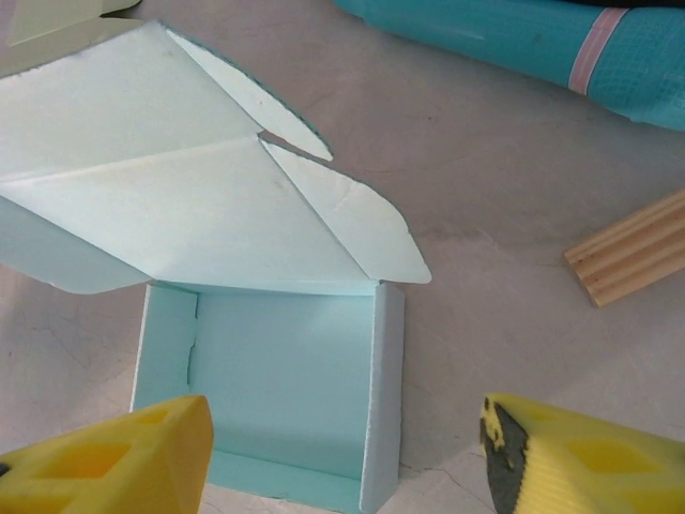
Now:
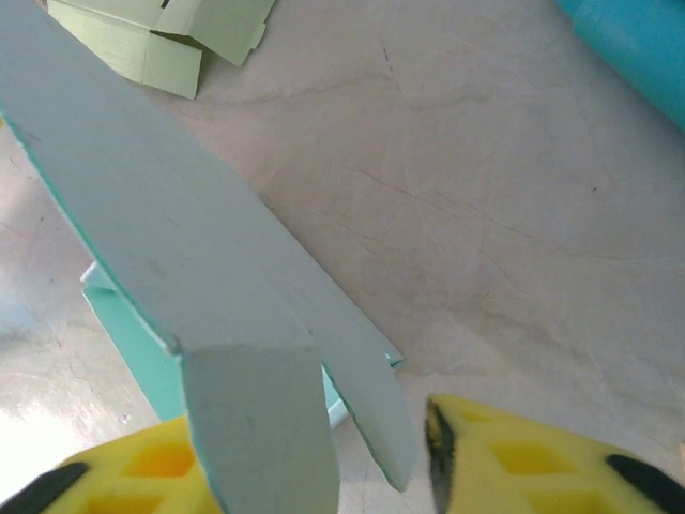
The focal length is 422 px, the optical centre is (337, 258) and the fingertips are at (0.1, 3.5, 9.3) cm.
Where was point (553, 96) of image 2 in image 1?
[376, 72]
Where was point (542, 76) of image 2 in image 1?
[363, 62]
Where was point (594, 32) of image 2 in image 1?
[384, 20]
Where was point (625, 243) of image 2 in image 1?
[465, 143]
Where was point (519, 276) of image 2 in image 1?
[407, 201]
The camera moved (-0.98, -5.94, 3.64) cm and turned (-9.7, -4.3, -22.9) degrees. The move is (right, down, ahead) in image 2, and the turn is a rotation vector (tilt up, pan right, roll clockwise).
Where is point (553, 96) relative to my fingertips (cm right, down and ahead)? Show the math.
In image 1: (376, 72)
Lens distortion: small
Corrected for the turn = (376, 72) rotated by (9.7, 4.3, 22.9) degrees = (505, 18)
Disparity in y = 18 - 96 = -78 px
Pixels from centre = 18 - 258 = -240 px
Depth = (focal length * move down - pixels from centre * move ahead) / disparity = (422 * (-5.94) - (-240) * 3.64) / (-78) = (-2506.68 - (-873.6)) / (-78) = -1633.08 / (-78) = 20.9 cm
Right of the camera ~ 10.8 cm
Down from the camera ~ -8.1 cm
From the fingertips = (right, down, depth) - fingertips = (10.8, -8.1, 20.9) - (0.1, 3.5, 9.3) = (10.7, -11.6, 11.6) cm
Between the fingers? no
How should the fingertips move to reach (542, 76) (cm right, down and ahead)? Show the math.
In image 1: (363, 62)
Lens distortion: small
Corrected for the turn = (363, 62) rotated by (9.7, 4.3, 22.9) degrees = (497, 1)
Disparity in y = 1 - 76 = -75 px
Pixels from centre = 1 - 258 = -257 px
Depth = (focal length * move down - pixels from centre * move ahead) / disparity = (422 * (-5.94) - (-257) * 3.64) / (-75) = (-2506.68 - (-935.48)) / (-75) = -1571.2 / (-75) = 20.9 cm
Right of the camera = (x - centre x) * depth / focal length = (542 - 337) * 20.9 / 422 = 10.2 cm
Down from the camera = (y - centre y) * depth / focal length = (76 - 258) * 20.9 / 422 = -9.0 cm
From the fingertips = (right, down, depth) - fingertips = (10.2, -9.0, 20.9) - (0.1, 3.5, 9.3) = (10.1, -12.5, 11.6) cm
Between the fingers? no
